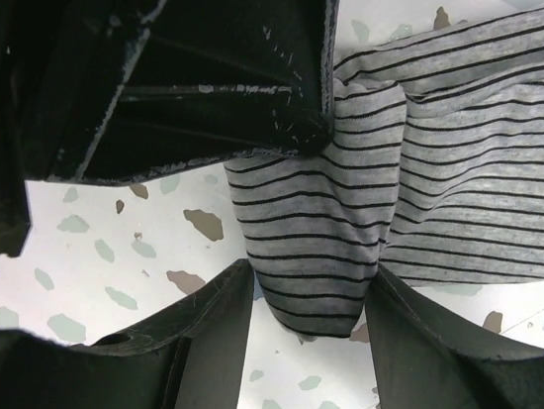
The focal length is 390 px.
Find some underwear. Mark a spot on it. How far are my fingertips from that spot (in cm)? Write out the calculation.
Where the fingertips would meet: at (305, 267), depth ~ 14.9 cm
Underwear: at (312, 244), depth ~ 12.6 cm
Ahead = object depth - fingertip depth = 12.6 - 14.9 = -2.3 cm
Right of the fingertips ~ 0.2 cm
Down from the fingertips ~ -1.0 cm
Total distance = sqrt(ahead**2 + right**2 + down**2) = sqrt((-2.3)**2 + 0.2**2 + (-1.0)**2) = 2.5 cm
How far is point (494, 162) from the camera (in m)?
0.136
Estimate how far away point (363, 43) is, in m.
0.139
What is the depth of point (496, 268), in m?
0.145
